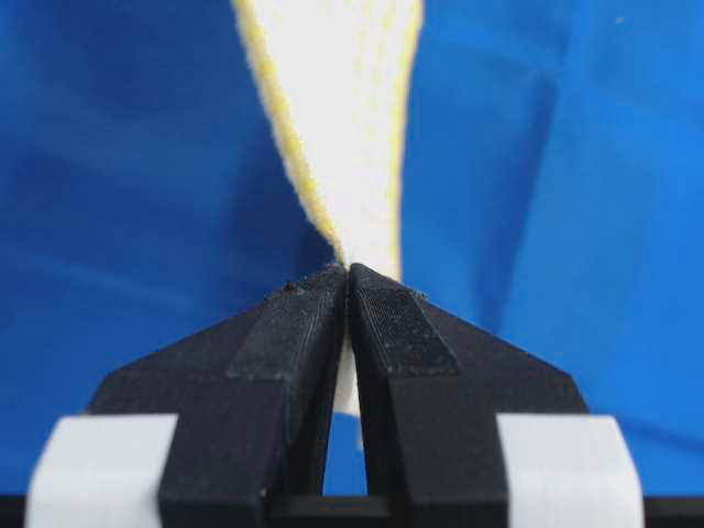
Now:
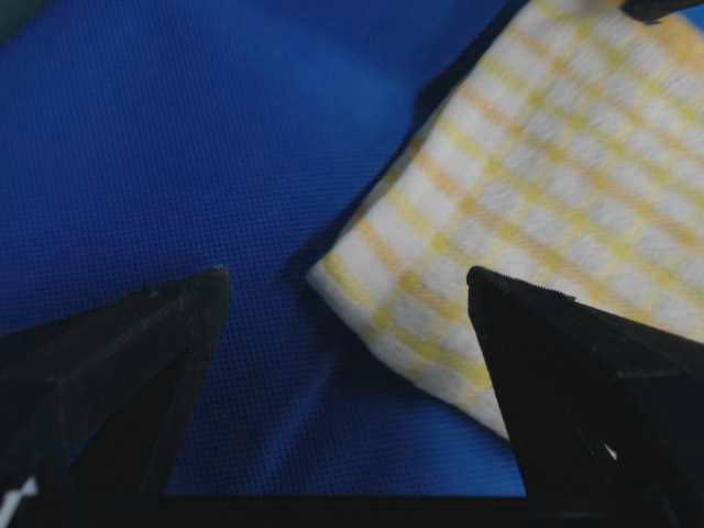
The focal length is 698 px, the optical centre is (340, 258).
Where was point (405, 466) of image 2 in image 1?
out of view
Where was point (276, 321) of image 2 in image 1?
out of view
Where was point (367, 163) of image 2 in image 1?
out of view
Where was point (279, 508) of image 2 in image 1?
on the gripper
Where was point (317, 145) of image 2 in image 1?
out of view
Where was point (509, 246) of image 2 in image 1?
out of view
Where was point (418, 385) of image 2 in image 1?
out of view
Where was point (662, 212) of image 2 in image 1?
out of view
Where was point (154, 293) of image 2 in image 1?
on the gripper
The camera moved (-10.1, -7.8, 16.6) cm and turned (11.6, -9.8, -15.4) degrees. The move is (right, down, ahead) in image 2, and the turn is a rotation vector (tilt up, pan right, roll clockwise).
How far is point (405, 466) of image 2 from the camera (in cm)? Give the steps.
In image 1: out of view, so can't triangulate
Estimated depth ≈ 16.5 cm
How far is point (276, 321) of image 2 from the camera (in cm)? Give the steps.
In image 1: out of view, so can't triangulate
Estimated depth ≈ 17.2 cm
